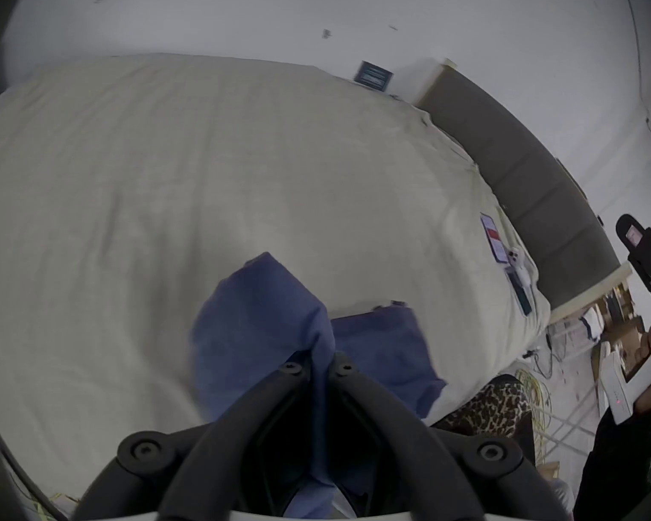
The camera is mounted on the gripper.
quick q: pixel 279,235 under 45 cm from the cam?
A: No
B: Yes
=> B
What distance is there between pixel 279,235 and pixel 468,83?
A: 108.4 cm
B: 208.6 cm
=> A
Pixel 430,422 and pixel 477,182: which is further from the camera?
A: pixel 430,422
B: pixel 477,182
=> B
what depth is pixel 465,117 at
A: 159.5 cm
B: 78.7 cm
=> B
